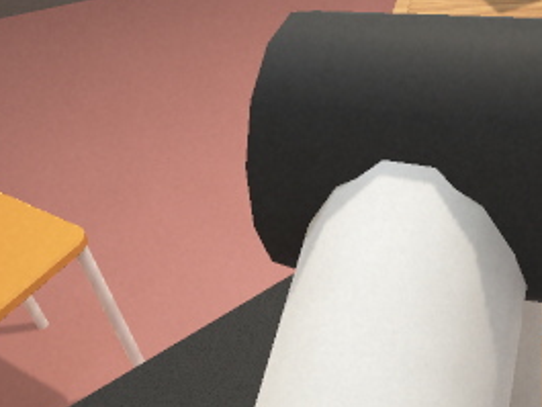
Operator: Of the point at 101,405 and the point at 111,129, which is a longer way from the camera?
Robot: point at 111,129
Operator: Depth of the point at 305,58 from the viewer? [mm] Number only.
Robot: 260
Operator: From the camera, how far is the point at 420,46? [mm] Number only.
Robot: 249
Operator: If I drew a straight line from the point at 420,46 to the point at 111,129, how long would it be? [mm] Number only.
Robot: 2578
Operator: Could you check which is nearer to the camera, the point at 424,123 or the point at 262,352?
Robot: point at 424,123
